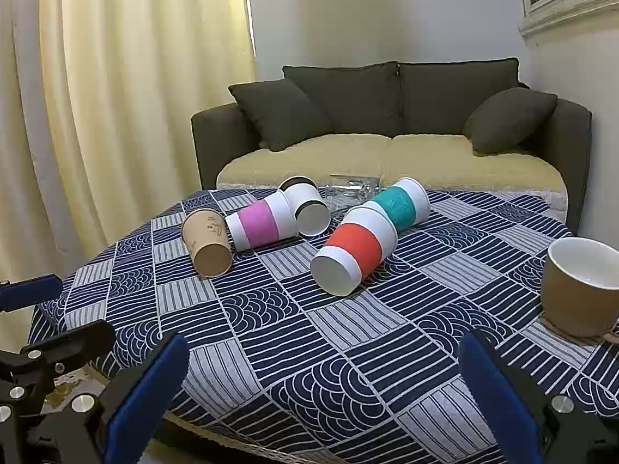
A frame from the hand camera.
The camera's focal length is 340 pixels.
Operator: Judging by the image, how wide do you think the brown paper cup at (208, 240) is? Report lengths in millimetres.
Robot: Approx. 57 mm
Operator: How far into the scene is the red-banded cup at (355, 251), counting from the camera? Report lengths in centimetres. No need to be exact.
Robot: Approx. 35 cm
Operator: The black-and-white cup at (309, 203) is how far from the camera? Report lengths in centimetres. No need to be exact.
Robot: Approx. 48 cm
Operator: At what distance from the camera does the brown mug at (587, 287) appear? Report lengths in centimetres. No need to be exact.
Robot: Approx. 21 cm
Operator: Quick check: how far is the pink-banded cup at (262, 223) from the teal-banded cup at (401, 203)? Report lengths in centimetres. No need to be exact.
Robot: Approx. 19 cm
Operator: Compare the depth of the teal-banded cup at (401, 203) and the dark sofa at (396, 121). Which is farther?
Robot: The dark sofa
